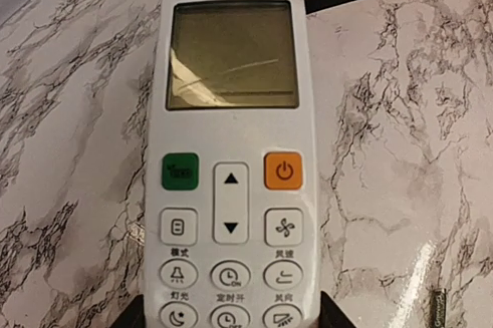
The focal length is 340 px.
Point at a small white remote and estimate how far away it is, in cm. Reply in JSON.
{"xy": [233, 227], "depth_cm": 8.0}
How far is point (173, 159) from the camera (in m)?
0.086
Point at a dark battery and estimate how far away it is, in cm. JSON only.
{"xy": [438, 295], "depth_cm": 20.6}
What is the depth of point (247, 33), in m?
0.095
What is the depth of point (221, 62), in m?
0.093
